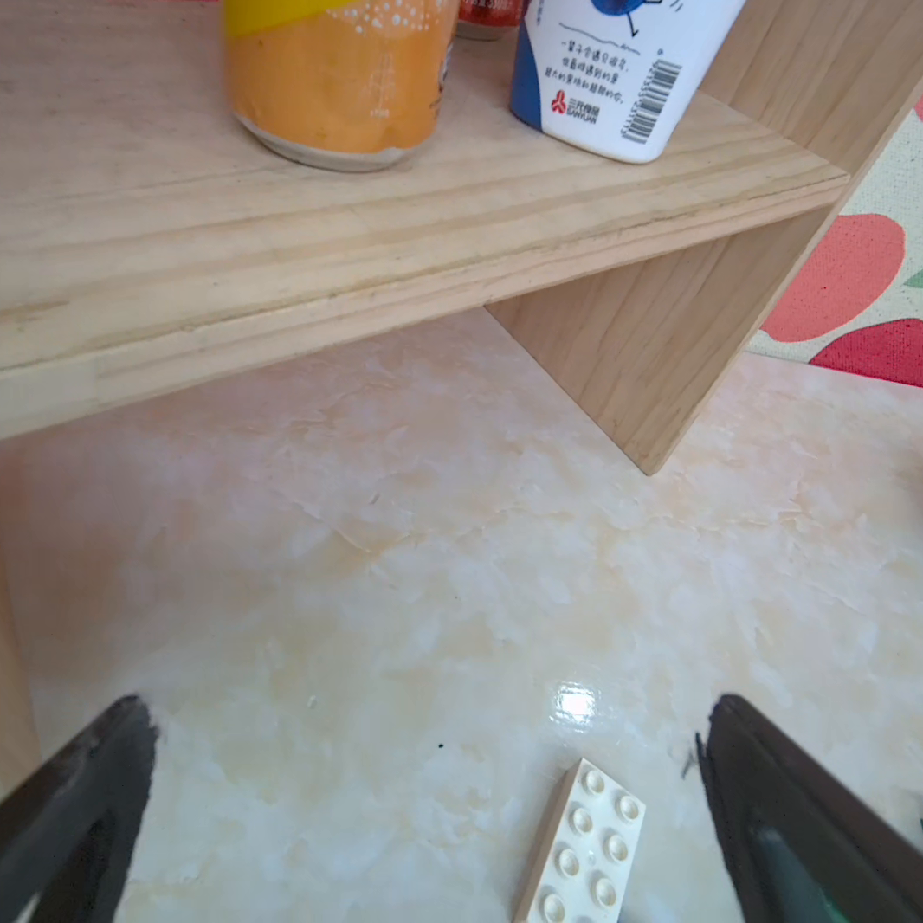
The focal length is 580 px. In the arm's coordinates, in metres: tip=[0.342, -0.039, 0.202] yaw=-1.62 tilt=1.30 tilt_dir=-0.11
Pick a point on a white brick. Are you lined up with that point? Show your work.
White brick: at (588, 846)
Going straight down, the gripper lands at: (333, 918)
Gap right in the picture ≈ 0.100 m
Gap up in the picture ≈ 0.022 m
Picture right, in the arm's axes = (cos(yaw), sin(yaw)) = (cos(-1.62), sin(-1.62)) = (-0.049, -0.999)
Picture up, in the arm's axes = (-sin(yaw), cos(yaw)) = (0.999, -0.049)
Move = gap right · picture right + gap up · picture up = 0.100 · (-0.049, -0.999) + 0.022 · (0.999, -0.049) = (0.017, -0.101) m
Goal = tip + move = (0.342, -0.039) + (0.017, -0.101) = (0.359, -0.140) m
Length of the move = √(0.017² + (-0.101)²) = 0.102 m
Lined up (within 0.02 m)? 0.102 ≥ 0.02, so no
